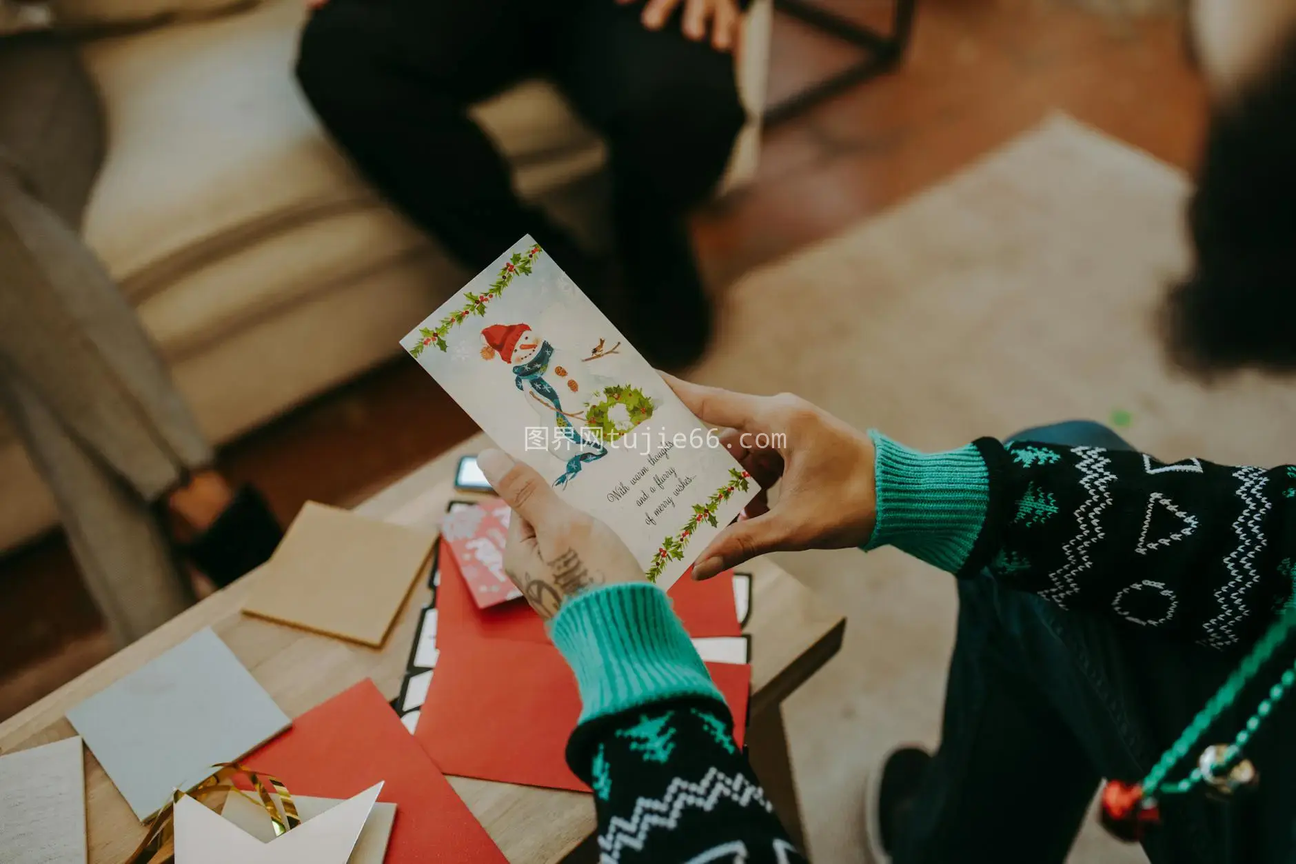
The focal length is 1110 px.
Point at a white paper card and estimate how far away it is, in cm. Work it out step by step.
Pixel: (582, 409)
Endpoints: (458, 292), (714, 536)
Apparent span = √((714 - 458)² + (536 - 292)²) = 354 px
Real span ≈ 20.9 cm
Distance = focal length × real span / apparent span = 1110 × 20.9 / 354 = 65.5 cm
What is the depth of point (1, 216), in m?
0.91
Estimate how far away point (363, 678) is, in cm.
73.5
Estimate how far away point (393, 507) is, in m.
0.84
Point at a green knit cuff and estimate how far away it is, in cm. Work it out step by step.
Pixel: (627, 650)
Endpoints: (555, 615), (722, 697)
Apparent span = √((722 - 555)² + (697 - 615)²) = 186 px
Real span ≈ 9.9 cm
Distance = focal length × real span / apparent span = 1110 × 9.9 / 186 = 59.1 cm
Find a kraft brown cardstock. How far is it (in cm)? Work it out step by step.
Pixel: (341, 574)
Endpoints: (244, 603), (431, 553)
Apparent span = √((431 - 244)² + (603 - 553)²) = 194 px
Real span ≈ 13.6 cm
Distance = focal length × real span / apparent span = 1110 × 13.6 / 194 = 77.8 cm
